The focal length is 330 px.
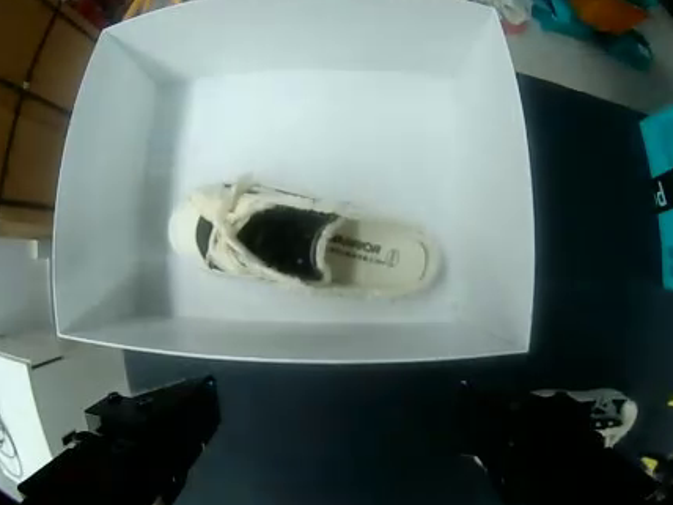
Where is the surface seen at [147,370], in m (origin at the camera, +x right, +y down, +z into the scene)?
(-0.231, 0.141, 0.339)

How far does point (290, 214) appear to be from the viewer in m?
0.268

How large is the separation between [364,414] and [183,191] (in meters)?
0.323

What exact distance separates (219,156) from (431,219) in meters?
0.243

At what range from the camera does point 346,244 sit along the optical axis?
1.054ft

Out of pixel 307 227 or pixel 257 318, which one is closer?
pixel 307 227

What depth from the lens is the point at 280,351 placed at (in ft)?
0.741

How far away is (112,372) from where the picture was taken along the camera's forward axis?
1072 millimetres

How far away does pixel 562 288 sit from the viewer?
0.344 metres

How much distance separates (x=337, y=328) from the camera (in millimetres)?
316

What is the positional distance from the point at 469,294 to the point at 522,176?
5.70 inches

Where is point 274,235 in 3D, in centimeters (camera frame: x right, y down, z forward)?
(-5.1, -1.4, 27.1)

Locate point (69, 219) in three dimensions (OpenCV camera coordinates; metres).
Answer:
(-0.232, -0.032, 0.220)

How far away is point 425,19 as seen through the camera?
0.244 meters

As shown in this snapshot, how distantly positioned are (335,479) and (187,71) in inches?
20.67

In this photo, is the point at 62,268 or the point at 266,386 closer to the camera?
the point at 62,268

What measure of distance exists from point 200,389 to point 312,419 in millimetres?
289

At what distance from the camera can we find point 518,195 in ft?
0.728

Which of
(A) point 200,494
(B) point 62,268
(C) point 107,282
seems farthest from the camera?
(A) point 200,494

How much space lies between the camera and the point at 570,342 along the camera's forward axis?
0.341 meters

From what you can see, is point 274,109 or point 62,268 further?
point 274,109

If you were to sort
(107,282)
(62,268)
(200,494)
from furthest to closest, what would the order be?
(200,494) > (107,282) > (62,268)

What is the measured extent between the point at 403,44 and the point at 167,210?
315mm
